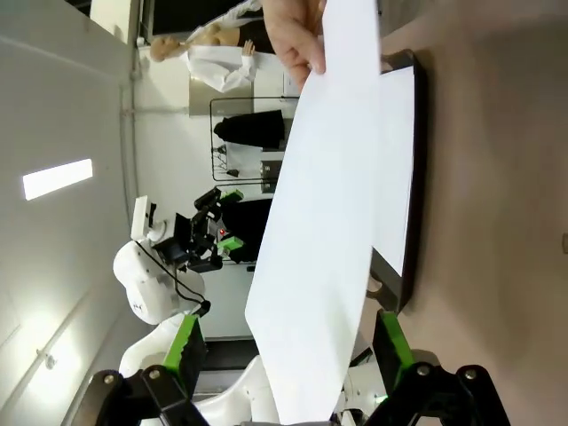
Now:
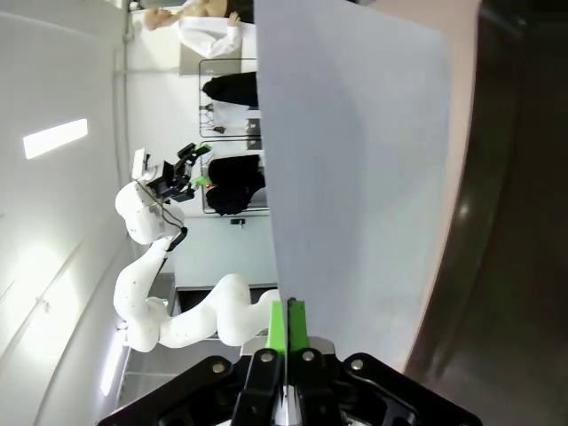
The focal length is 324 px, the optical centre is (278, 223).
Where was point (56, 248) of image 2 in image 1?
[57, 301]
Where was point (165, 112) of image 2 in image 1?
[176, 154]
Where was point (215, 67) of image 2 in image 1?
[226, 107]
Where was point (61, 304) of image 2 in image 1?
[65, 358]
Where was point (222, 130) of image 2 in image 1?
[236, 174]
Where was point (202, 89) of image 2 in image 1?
[214, 130]
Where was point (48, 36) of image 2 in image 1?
[48, 70]
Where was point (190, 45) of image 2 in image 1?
[201, 78]
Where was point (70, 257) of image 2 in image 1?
[73, 311]
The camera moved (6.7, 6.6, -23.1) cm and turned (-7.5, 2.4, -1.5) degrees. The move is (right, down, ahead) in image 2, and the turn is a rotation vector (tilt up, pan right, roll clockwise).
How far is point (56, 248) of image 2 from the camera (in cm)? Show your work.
Match in image 1: (57, 301)
Lens distortion: too large to triangulate
Depth ≈ 244.7 cm
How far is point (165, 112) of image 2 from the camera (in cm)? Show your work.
Match in image 1: (176, 154)
Lens distortion: too large to triangulate
Depth ≈ 391.8 cm
